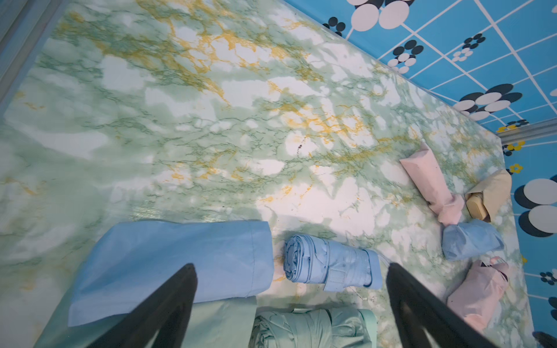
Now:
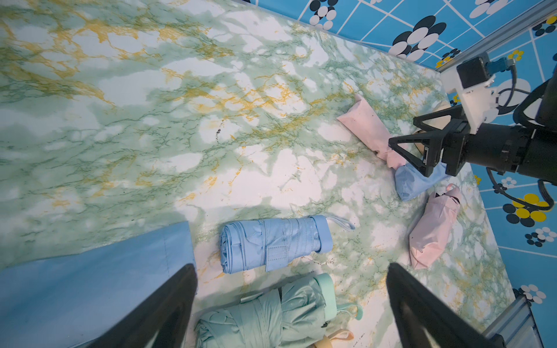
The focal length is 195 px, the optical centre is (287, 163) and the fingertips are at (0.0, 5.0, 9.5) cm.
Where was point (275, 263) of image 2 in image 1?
[333, 285]
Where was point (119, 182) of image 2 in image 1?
[220, 171]
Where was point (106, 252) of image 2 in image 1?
[205, 229]
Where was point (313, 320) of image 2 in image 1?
out of view
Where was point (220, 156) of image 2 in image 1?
[297, 169]
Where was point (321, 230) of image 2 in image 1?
[373, 266]
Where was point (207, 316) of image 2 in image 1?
[267, 315]
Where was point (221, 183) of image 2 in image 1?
[294, 194]
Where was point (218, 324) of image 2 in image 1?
[277, 326]
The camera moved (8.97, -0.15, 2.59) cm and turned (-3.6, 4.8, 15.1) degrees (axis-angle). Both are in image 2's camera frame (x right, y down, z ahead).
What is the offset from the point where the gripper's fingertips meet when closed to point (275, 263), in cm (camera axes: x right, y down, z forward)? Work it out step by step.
In image 1: (333, 285)
Lens distortion: small
Corrected for the turn = (333, 285) rotated by (3.6, -4.8, -15.1) degrees = (342, 253)
Disparity in x = 342 - 275 = 67 px
Pixels from centre = 342 - 287 = 55 px
Depth = (focal length × move right - pixels from centre × move ahead) / disparity = (195 × 8.97 - 55 × 2.59) / 67 = (1749.15 - 142.45) / 67 = 1606.7 / 67 = 24.0 cm
Right of the camera ≈ -1.4 cm
Down from the camera ≈ 11.5 cm
Offset = (right, down, depth) - fingertips = (-1.4, 11.5, 24.0) - (0.0, 5.0, 9.5) = (-1.4, 6.5, 14.5) cm
Is that point where the fingertips would close? no
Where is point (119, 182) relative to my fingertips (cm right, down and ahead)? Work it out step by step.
In image 1: (220, 171)
Lens distortion: small
Corrected for the turn = (220, 171) rotated by (3.6, -4.8, -15.1) degrees = (205, 179)
Disparity in x = 205 - 119 = 86 px
Pixels from centre = 205 - 287 = -82 px
Depth = (focal length × move right - pixels from centre × move ahead) / disparity = (195 × 8.97 - (-82) × 2.59) / 86 = (1749.15 - (-212.38)) / 86 = 1961.53 / 86 = 22.8 cm
Right of the camera = (x - centre x) × depth / focal length = (119 - 287) × 22.8 / 195 = -19.6 cm
Down from the camera = (y - centre y) × depth / focal length = (182 - 163) × 22.8 / 195 = 2.2 cm
Offset = (right, down, depth) - fingertips = (-19.6, 2.2, 22.8) - (0.0, 5.0, 9.5) = (-19.6, -2.8, 13.3) cm
Is that point where the fingertips would close? no
